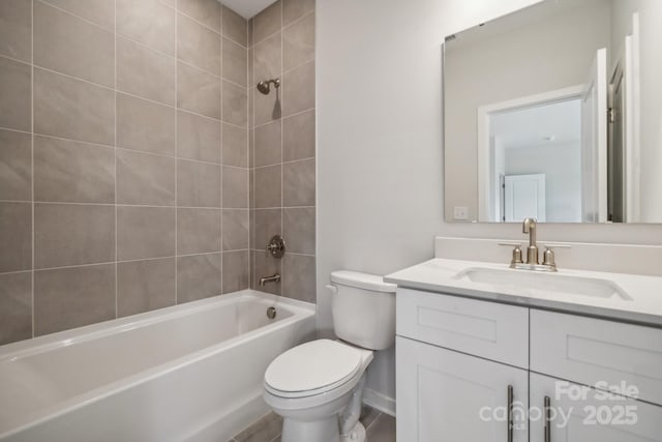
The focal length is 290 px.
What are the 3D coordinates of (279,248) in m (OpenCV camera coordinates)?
(-0.36, 0.19, 2.01)

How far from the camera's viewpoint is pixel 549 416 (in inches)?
29.0

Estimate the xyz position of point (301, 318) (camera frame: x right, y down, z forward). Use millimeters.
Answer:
(-180, 594, 1764)

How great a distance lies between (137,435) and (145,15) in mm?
2091

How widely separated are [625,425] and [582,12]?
4.47 ft

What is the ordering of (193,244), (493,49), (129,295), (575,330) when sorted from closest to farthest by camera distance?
(575,330) → (493,49) → (129,295) → (193,244)

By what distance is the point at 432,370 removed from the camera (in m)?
0.91

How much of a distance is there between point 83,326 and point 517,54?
240 centimetres

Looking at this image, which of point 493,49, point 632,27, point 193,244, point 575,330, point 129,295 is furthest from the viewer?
point 193,244

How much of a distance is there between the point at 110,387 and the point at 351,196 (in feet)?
4.45

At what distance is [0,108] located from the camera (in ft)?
4.02

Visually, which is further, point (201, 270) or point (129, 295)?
point (201, 270)

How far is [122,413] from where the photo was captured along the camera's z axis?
3.40ft

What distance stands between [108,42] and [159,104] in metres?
0.35

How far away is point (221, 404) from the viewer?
1338 mm

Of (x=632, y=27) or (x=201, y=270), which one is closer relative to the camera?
(x=632, y=27)

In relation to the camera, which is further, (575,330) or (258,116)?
(258,116)

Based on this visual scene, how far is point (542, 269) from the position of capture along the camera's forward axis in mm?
1082

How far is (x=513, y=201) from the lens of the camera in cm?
124

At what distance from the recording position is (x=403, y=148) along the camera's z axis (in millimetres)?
1510

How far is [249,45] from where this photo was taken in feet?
7.28

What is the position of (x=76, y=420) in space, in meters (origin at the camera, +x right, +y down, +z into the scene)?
(-0.82, 0.65, 0.93)

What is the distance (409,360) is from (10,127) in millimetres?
1883
